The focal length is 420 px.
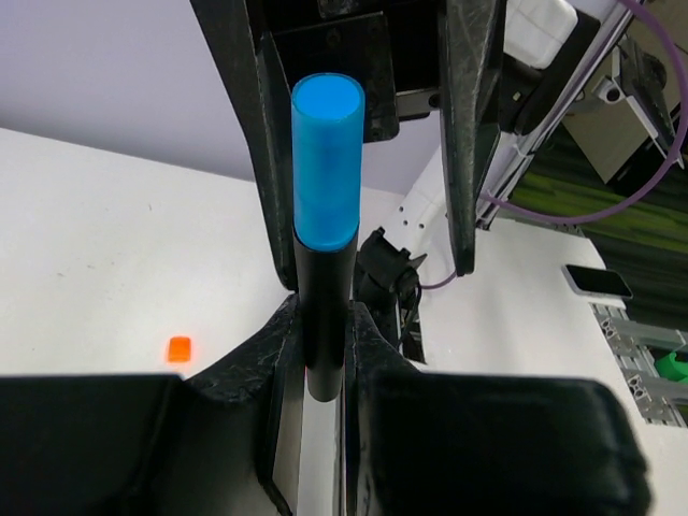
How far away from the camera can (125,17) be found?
2.107 ft

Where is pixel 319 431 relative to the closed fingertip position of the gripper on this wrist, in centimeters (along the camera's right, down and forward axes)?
(-2.5, 19.8, 38.3)

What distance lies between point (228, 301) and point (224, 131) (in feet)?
1.13

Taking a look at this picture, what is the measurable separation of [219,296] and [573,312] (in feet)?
2.17

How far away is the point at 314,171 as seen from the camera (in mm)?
88

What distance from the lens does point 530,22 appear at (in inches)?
13.50

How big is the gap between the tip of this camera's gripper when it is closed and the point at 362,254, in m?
0.46

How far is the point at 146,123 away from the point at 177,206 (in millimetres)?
185

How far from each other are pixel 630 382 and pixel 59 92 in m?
1.12

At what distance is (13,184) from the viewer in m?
0.66

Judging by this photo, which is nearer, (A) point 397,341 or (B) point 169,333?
(B) point 169,333

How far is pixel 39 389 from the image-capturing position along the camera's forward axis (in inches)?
1.31

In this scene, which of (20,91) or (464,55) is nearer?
(464,55)

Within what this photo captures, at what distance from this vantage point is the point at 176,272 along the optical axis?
24.96 inches

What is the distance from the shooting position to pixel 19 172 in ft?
2.23

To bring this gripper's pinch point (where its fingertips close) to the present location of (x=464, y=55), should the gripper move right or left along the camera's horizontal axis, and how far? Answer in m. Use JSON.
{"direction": "right", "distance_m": 0.039}

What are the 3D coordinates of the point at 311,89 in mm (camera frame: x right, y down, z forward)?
(-6, -34, 83)

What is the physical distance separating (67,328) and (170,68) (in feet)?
1.46

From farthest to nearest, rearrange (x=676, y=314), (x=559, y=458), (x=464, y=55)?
1. (x=676, y=314)
2. (x=464, y=55)
3. (x=559, y=458)

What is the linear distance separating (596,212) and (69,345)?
305.8 centimetres

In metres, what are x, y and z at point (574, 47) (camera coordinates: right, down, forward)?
(0.219, -0.204, 0.397)

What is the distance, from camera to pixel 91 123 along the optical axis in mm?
770

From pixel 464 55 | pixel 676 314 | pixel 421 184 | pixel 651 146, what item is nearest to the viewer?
pixel 464 55

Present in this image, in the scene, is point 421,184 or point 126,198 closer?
point 421,184

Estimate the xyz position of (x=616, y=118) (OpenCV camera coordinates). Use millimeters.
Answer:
(1970, -1035, 3018)

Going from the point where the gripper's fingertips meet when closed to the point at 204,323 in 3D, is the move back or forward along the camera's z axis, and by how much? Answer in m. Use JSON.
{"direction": "forward", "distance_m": 0.441}

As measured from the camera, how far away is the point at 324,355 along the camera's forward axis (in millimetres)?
137
